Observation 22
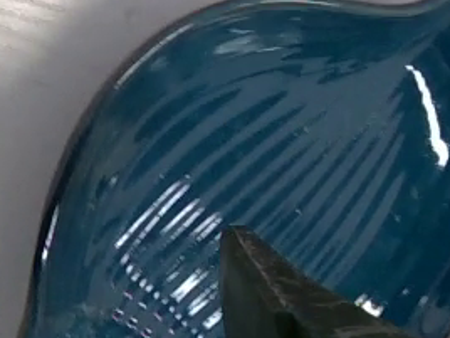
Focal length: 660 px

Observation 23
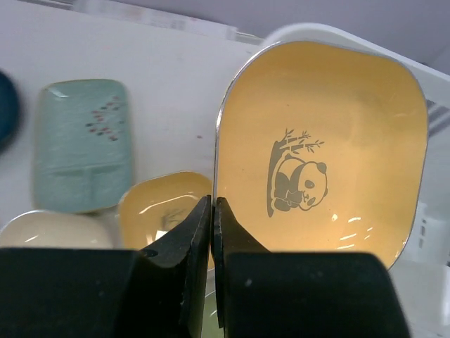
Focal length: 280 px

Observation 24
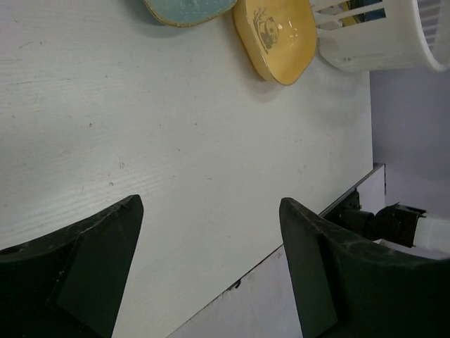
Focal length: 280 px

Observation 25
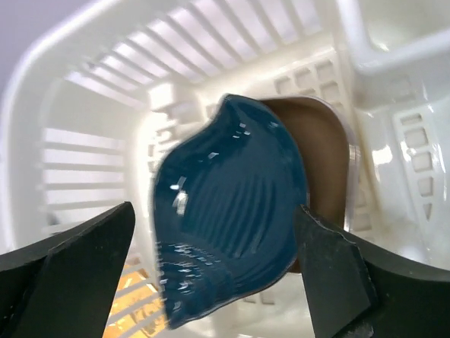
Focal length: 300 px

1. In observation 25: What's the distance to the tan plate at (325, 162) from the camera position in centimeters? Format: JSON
{"estimate_cm": 21.6}
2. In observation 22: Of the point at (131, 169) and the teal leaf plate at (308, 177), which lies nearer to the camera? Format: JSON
{"estimate": "point at (131, 169)"}
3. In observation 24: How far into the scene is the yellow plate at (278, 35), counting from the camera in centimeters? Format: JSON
{"estimate_cm": 40.1}
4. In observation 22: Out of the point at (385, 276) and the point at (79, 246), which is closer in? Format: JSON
{"estimate": "point at (79, 246)"}
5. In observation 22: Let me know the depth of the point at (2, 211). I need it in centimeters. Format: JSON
{"estimate_cm": 16.9}
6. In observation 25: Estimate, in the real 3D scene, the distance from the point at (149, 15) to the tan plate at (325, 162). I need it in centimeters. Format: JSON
{"estimate_cm": 17.7}
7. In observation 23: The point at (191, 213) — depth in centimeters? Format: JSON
{"estimate_cm": 11.7}
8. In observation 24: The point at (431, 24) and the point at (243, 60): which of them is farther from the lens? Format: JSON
{"estimate": "point at (431, 24)"}
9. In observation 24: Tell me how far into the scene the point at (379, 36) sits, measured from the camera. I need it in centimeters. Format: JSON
{"estimate_cm": 37.7}
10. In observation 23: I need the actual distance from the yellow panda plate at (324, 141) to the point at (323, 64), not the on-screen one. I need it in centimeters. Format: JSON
{"estimate_cm": 5.4}
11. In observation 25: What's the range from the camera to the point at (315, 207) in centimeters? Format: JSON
{"estimate_cm": 21.8}
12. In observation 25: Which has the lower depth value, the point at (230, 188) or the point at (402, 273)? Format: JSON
{"estimate": "point at (402, 273)"}
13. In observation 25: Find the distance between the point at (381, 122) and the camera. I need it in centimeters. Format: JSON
{"estimate_cm": 25.2}
